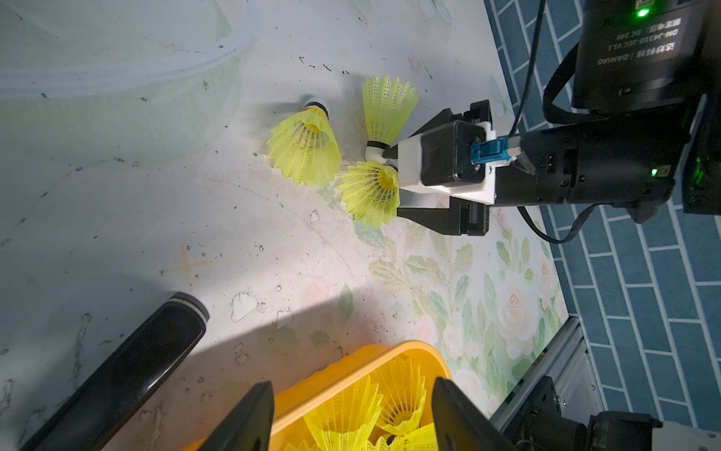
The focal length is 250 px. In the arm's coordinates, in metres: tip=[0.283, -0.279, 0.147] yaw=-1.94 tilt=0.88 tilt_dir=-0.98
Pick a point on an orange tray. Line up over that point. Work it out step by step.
Orange tray: pixel (301, 404)
Going straight down, the gripper lands at: (259, 339)
Offset right in the picture ≈ 0.010 m
Offset up in the picture ≈ -0.028 m
Picture right, in the arm's axes = (cos(yaw), sin(yaw)) = (cos(-1.94), sin(-1.94)) = (-0.361, -0.933)
Picture up, in the arm's axes = (-sin(yaw), cos(yaw)) = (0.933, -0.361)
Move = offset right · picture right + offset up · picture up = 0.010 · (-0.361, -0.933) + (-0.028) · (0.933, -0.361) = (-0.030, 0.001) m
Target = tip + move = (0.283, -0.279) + (-0.030, 0.001) = (0.253, -0.278) m
Length of the move = √((-0.030)² + 0.001²) = 0.030 m
Lined up before moving (within 0.02 m)? 0.030 ≥ 0.02, so no
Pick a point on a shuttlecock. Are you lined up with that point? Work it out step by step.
Shuttlecock: pixel (304, 144)
Going straight down, the gripper lands at: (259, 339)
Offset right in the picture ≈ 0.022 m
Offset up in the picture ≈ 0.159 m
Picture right, in the arm's axes = (cos(yaw), sin(yaw)) = (cos(-1.94), sin(-1.94)) = (-0.361, -0.933)
Picture up, in the arm's axes = (-sin(yaw), cos(yaw)) = (0.933, -0.361)
Move = offset right · picture right + offset up · picture up = 0.022 · (-0.361, -0.933) + 0.159 · (0.933, -0.361) = (0.140, -0.078) m
Target = tip + move = (0.283, -0.279) + (0.140, -0.078) = (0.423, -0.357) m
Length of the move = √(0.140² + (-0.078)²) = 0.160 m
Lined up (within 0.02 m)? 0.160 ≥ 0.02, so no
